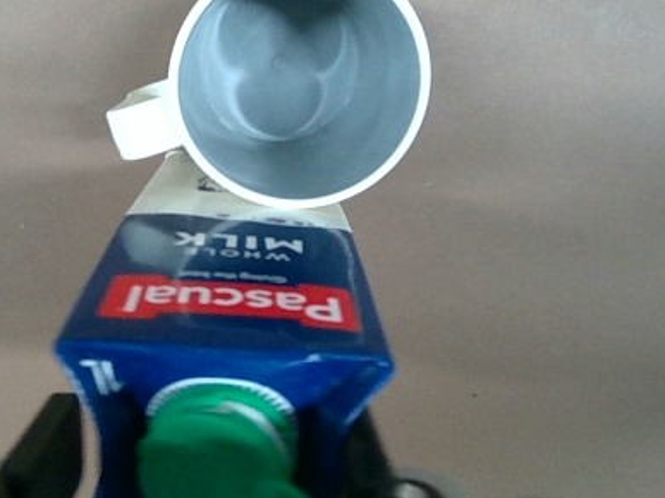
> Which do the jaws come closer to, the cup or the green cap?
green cap
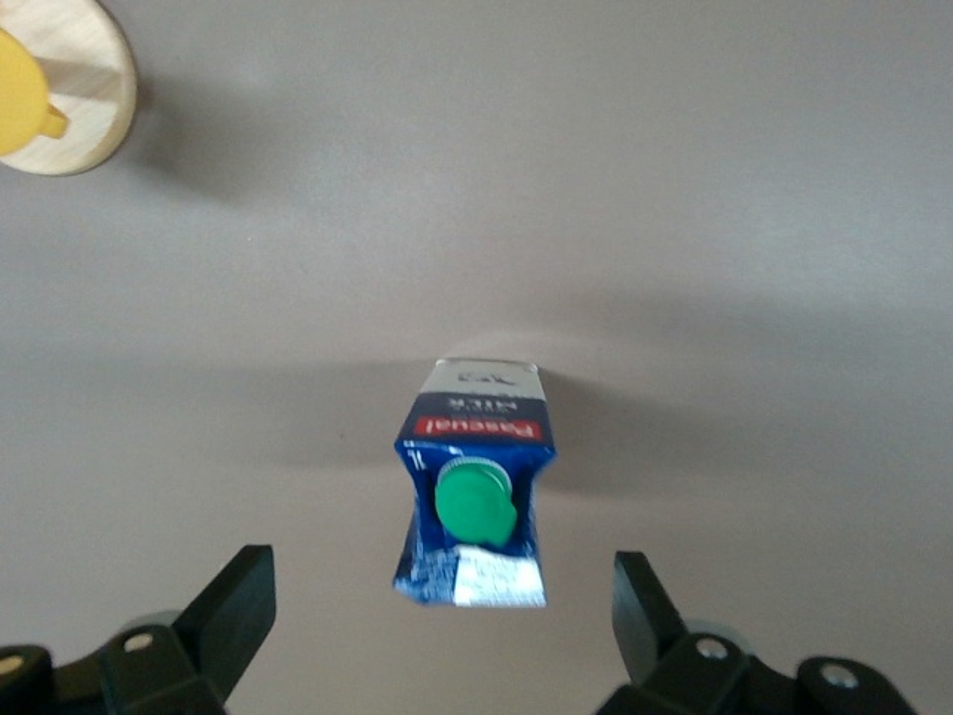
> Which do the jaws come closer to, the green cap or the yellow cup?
green cap
